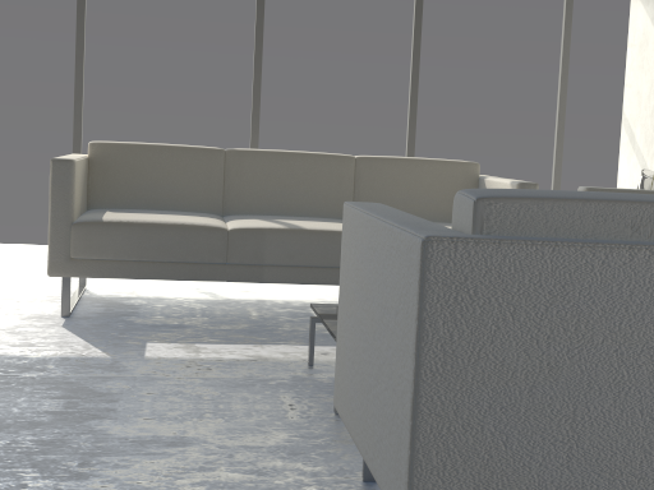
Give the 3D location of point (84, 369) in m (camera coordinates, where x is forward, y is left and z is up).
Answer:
(3.41, 0.71, -0.37)

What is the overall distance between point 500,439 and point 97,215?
3.06 meters

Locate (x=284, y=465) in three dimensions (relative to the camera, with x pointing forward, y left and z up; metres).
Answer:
(2.51, 0.09, -0.49)

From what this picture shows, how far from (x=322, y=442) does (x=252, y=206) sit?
7.71 ft

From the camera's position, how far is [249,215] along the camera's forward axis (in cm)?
495

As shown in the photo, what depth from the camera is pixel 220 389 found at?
127 inches

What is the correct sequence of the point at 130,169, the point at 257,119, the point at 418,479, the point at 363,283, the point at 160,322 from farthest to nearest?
the point at 257,119
the point at 130,169
the point at 160,322
the point at 363,283
the point at 418,479

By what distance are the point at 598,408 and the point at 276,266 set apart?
9.26 ft

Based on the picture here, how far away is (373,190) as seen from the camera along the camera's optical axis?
16.4 ft

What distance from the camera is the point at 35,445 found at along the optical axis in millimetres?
2587

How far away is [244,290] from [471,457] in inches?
146

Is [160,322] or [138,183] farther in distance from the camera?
[138,183]

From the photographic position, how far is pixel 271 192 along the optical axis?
4.95 meters

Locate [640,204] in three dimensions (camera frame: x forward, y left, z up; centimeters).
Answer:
(168, -47, 6)

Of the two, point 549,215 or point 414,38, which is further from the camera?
point 414,38

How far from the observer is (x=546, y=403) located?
1626 millimetres

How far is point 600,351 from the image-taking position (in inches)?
64.2

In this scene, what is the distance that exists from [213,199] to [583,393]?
343 cm

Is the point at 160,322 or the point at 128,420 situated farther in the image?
the point at 160,322

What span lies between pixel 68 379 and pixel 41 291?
1757mm

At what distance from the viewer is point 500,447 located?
162 centimetres

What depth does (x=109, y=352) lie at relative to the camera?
3.68m

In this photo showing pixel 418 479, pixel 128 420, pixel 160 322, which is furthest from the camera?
pixel 160 322
